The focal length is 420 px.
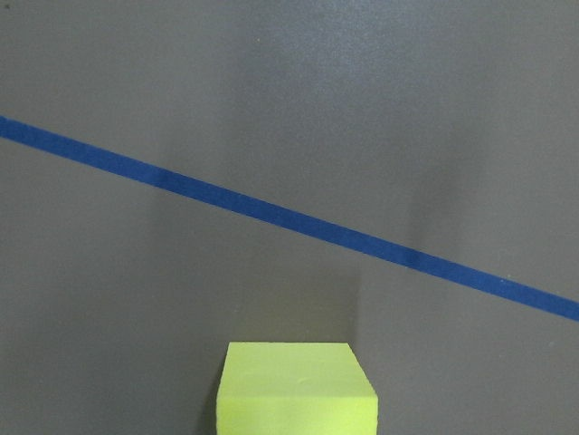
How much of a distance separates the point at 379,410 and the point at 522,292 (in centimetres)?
9.9

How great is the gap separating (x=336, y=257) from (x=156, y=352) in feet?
0.34

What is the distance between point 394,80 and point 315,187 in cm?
6.7

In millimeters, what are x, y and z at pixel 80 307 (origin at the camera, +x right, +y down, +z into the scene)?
(-105, 46, 210)

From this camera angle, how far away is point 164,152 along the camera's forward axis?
207 mm

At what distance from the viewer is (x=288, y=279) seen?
0.21m

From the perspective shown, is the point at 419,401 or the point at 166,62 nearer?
the point at 166,62

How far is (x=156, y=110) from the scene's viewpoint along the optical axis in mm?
205

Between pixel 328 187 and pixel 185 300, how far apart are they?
93mm

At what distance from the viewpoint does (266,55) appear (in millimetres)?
207

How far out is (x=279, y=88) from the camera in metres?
0.21

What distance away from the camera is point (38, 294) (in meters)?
0.21

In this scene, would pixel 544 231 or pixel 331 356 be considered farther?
pixel 544 231

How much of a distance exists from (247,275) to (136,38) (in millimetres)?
128

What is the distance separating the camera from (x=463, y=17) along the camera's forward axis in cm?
21.1

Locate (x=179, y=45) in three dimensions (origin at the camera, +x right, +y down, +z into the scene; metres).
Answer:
(-0.054, -0.083, 0.204)

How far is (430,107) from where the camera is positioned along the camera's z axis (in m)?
0.21

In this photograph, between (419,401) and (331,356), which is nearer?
(331,356)

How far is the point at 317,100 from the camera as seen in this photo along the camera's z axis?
21.0 centimetres

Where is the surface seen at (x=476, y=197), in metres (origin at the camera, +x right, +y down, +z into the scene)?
(0.097, -0.010, 0.218)

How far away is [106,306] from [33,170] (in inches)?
2.99
